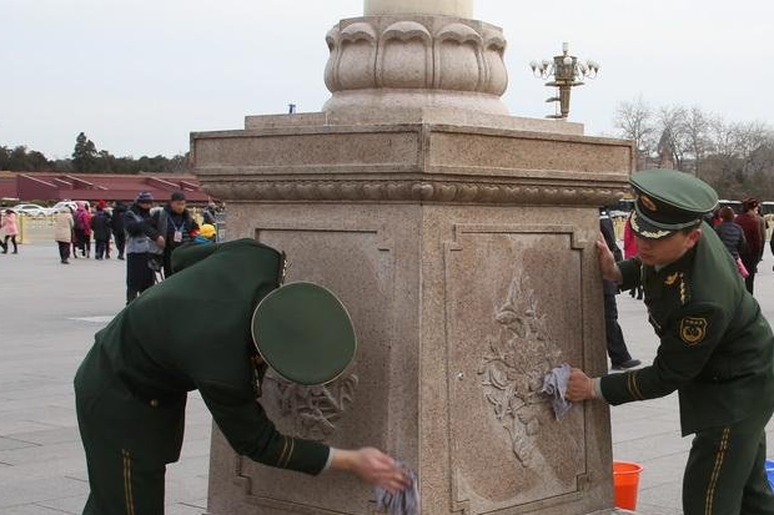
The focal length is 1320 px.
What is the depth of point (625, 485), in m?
5.691
